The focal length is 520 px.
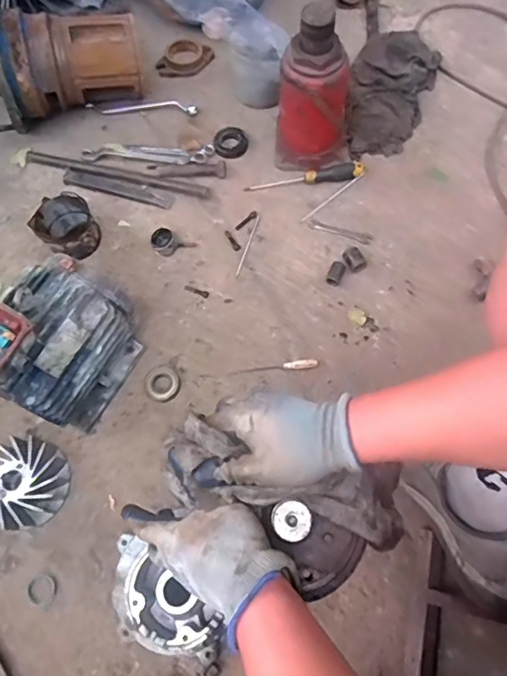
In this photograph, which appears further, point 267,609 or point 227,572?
point 227,572

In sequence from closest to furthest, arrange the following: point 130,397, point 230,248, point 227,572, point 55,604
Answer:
point 227,572 < point 55,604 < point 130,397 < point 230,248

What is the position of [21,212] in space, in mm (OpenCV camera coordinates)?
(-465, -253, 1036)

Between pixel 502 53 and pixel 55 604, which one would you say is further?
pixel 502 53

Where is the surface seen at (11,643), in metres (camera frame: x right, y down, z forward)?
(-0.346, 0.436, 0.737)

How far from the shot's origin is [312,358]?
2.848ft

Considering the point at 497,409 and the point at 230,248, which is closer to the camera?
the point at 497,409

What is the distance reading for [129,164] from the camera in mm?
1047

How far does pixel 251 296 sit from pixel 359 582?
0.493m

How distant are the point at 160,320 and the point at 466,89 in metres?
0.829

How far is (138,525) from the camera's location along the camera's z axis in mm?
488

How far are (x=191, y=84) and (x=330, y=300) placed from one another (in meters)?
0.608

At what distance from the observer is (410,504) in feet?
2.519

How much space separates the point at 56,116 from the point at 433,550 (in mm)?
1110

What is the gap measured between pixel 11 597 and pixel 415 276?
83.3cm

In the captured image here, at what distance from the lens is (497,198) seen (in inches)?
39.04

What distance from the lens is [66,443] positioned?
0.854 meters

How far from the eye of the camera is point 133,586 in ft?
2.190

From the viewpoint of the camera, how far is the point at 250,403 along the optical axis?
46.4cm

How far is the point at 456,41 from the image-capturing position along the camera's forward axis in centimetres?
117.4

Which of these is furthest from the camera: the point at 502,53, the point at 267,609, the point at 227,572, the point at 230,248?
the point at 502,53

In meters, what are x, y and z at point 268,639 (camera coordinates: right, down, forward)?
(0.010, 0.210, 0.360)

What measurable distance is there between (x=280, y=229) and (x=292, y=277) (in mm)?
110
